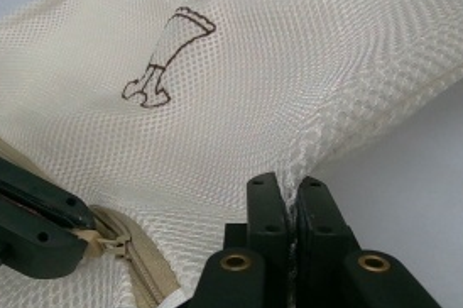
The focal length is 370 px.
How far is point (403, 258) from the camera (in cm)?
15.4
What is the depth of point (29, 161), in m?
0.216
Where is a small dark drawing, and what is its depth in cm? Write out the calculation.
Pixel: (164, 60)
Edges: (141, 103), (199, 14)
Span in the image = √((199 − 141)² + (103 − 14)²) = 106 px
True span ≈ 7.0 cm
Depth = focal length × true span / span in the image = 370 × 7.0 / 106 = 24.4 cm
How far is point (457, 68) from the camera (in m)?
0.147
